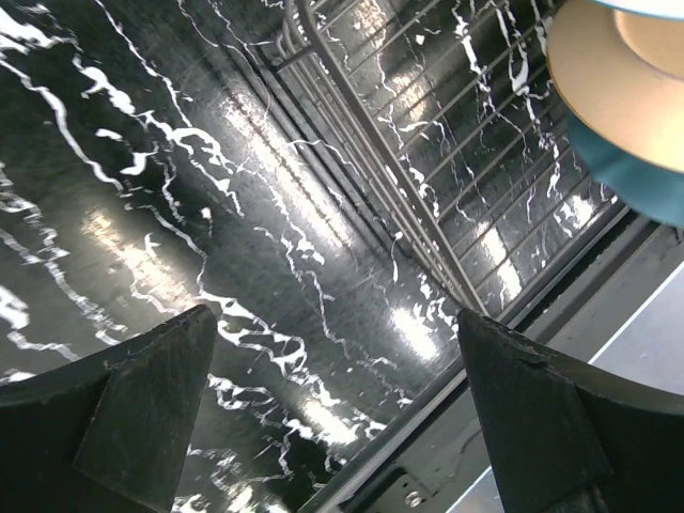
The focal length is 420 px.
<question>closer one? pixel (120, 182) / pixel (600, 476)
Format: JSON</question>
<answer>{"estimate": "pixel (600, 476)"}</answer>
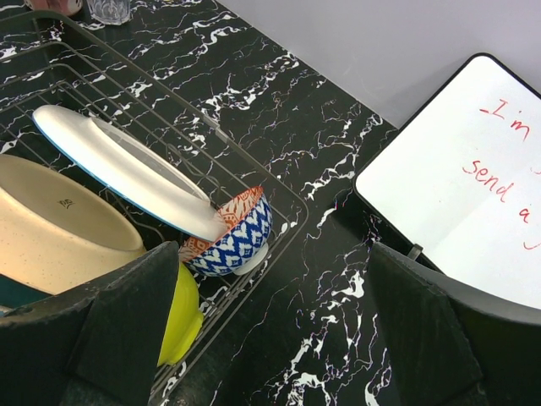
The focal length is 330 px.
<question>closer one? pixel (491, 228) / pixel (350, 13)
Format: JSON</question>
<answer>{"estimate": "pixel (491, 228)"}</answer>
